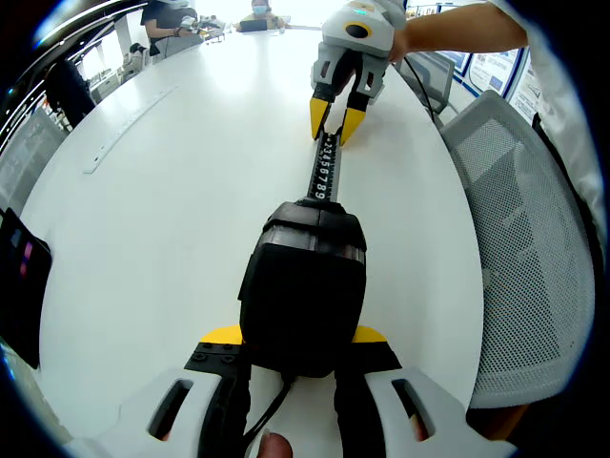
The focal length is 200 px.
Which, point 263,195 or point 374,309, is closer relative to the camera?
point 374,309

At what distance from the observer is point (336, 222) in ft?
0.237

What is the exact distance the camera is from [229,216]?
0.176m

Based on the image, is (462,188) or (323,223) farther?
(462,188)

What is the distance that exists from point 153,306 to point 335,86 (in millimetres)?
303

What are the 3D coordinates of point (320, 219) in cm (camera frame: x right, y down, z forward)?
(0.8, -0.4, 7.2)

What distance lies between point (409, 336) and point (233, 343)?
141 mm

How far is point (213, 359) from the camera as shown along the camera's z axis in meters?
0.067

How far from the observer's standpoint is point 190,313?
0.135 metres

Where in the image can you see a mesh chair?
[519,239]

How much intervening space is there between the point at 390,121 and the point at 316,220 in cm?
30.5

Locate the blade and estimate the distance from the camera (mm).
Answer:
(324, 170), 193 mm

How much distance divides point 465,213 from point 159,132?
0.470 metres

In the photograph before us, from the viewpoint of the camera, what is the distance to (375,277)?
0.158 meters

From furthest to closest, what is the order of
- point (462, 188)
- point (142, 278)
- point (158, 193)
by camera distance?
point (462, 188) → point (158, 193) → point (142, 278)

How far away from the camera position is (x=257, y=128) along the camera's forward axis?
0.238 meters

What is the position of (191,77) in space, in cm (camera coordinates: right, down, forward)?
(-29.4, -41.7, 36.7)

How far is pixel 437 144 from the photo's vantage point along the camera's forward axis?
25.9 centimetres

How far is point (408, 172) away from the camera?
0.217 metres
